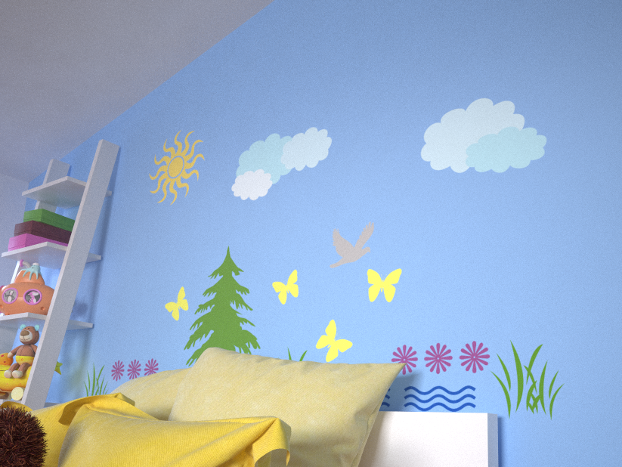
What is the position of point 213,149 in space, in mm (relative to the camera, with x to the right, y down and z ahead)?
(-342, -295, 2394)

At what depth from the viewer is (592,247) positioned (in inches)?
56.6

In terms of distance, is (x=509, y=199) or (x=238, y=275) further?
(x=238, y=275)

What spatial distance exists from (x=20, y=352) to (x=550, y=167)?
1.94 meters

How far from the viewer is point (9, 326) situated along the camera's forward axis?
265cm

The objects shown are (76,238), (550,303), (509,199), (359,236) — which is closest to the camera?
(550,303)

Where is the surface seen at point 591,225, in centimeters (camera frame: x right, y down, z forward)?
(62, -2, 145)

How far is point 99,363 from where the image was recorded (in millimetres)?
2514

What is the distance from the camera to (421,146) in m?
1.81

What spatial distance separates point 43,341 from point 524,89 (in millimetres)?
1812

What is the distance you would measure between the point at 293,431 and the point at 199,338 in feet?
2.76

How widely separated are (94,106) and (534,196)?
1.91 meters

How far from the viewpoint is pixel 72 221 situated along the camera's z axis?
111 inches

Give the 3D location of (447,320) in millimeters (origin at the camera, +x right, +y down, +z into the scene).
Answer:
(334, 214, 1620)

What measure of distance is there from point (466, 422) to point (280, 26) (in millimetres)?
1496

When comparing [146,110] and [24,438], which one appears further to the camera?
[146,110]

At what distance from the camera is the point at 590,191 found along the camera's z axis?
1.47 meters

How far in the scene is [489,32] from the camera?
1762mm

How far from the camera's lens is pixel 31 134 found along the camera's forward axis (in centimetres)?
290

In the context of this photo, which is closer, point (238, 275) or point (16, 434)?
point (16, 434)

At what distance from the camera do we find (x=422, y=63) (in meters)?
1.88

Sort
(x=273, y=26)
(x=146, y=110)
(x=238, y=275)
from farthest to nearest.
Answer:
(x=146, y=110)
(x=273, y=26)
(x=238, y=275)

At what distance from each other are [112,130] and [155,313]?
913mm
